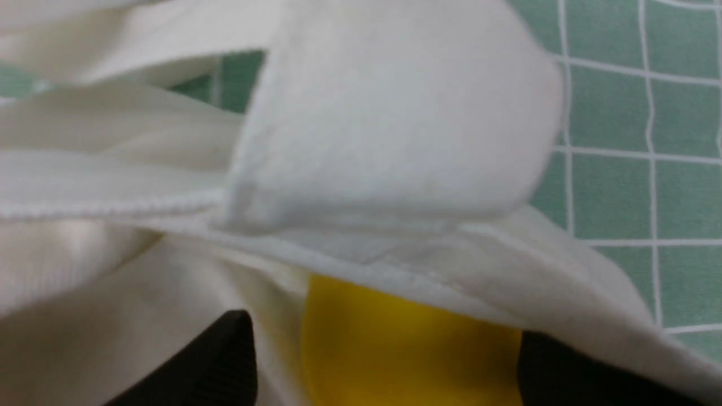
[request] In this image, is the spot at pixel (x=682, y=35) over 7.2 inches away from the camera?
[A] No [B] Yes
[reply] B
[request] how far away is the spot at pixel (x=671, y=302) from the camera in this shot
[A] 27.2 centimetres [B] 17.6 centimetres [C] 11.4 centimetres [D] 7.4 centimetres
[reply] A
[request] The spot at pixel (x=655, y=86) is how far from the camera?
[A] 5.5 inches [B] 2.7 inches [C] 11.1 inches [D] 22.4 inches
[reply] C
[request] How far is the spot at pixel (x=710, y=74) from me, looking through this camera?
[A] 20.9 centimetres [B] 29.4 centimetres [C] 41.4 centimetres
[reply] B
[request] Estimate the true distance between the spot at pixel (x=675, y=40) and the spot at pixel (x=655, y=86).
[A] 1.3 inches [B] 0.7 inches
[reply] A
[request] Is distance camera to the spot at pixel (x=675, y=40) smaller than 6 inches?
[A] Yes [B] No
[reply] B
